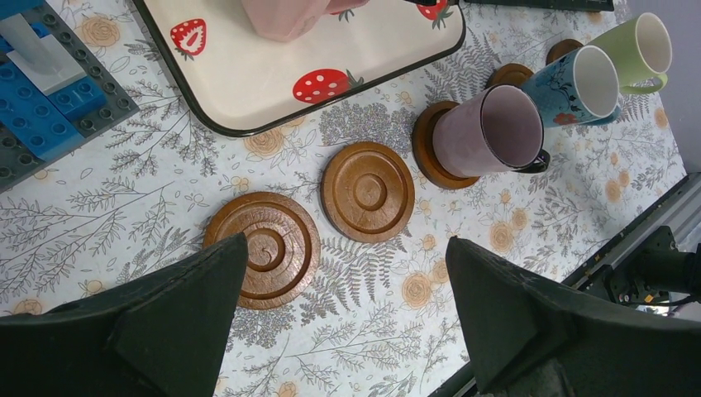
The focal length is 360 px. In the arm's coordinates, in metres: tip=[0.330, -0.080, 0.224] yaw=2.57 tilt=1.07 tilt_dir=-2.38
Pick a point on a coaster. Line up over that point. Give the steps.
Coaster: at (261, 214)
Where the gripper would land: (263, 250)
Gap right in the picture ≈ -0.004 m
Gap up in the picture ≈ 0.034 m
Picture right, in the arm's axes = (cos(yaw), sin(yaw)) = (cos(2.57), sin(2.57)) = (-0.841, 0.541)
Picture up, in the arm's axes = (-sin(yaw), cos(yaw)) = (-0.541, -0.841)
Move = gap right × picture right + gap up × picture up = -0.004 × (-0.841, 0.541) + 0.034 × (-0.541, -0.841) = (-0.015, -0.031) m
Goal = tip + move = (0.330, -0.080) + (-0.015, -0.031) = (0.315, -0.111) m
Length of the move = √((-0.015)² + (-0.031)²) = 0.034 m
Already lined up (within 0.02 m)? 0.034 ≥ 0.02, so no
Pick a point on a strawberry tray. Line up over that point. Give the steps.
Strawberry tray: at (254, 80)
Where the gripper would land: (263, 250)
Gap right in the picture ≈ -0.017 m
Gap up in the picture ≈ 0.166 m
Picture right, in the arm's axes = (cos(yaw), sin(yaw)) = (cos(2.57), sin(2.57)) = (-0.841, 0.541)
Picture up, in the arm's axes = (-sin(yaw), cos(yaw)) = (-0.541, -0.841)
Move = gap right × picture right + gap up × picture up = -0.017 × (-0.841, 0.541) + 0.166 × (-0.541, -0.841) = (-0.076, -0.149) m
Goal = tip + move = (0.330, -0.080) + (-0.076, -0.149) = (0.254, -0.229) m
Length of the move = √((-0.076)² + (-0.149)²) = 0.167 m
Already lined up (within 0.02 m)? 0.167 ≥ 0.02, so no
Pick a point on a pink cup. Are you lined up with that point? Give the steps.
Pink cup: at (495, 113)
Where the gripper would land: (263, 250)
Gap right in the picture ≈ 0.239 m
Gap up in the picture ≈ 0.152 m
Picture right, in the arm's axes = (cos(yaw), sin(yaw)) = (cos(2.57), sin(2.57)) = (-0.841, 0.541)
Picture up, in the arm's axes = (-sin(yaw), cos(yaw)) = (-0.541, -0.841)
Move = gap right × picture right + gap up × picture up = 0.239 × (-0.841, 0.541) + 0.152 × (-0.541, -0.841) = (-0.283, 0.001) m
Goal = tip + move = (0.330, -0.080) + (-0.283, 0.001) = (0.047, -0.079) m
Length of the move = √((-0.283)² + 0.001²) = 0.283 m
Lined up (within 0.02 m)? 0.283 ≥ 0.02, so no
